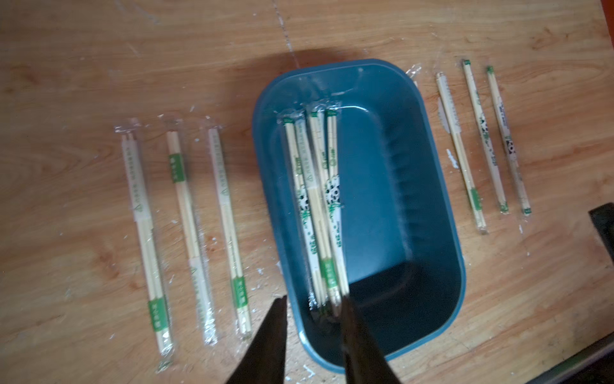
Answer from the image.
Prompt: how far do the fingers have to go forward to get to the paired disposable chopsticks near (318, 205)
A. 5.4 inches
B. 2.5 inches
Response: A. 5.4 inches

Prompt: Determine the left-right offset of the paired disposable chopsticks near (318, 205) from the fingertips.
Response: right by 0.4 inches

Prompt: What's the depth to the storage box near (432, 232)?
A. 1.3 inches
B. 9.0 inches
C. 4.7 inches
D. 2.5 inches
Response: B. 9.0 inches

Prompt: how much left or right till im lined up with the storage box near (432, 232)
A. right by 5.2 inches
B. left by 5.2 inches
Response: A. right by 5.2 inches

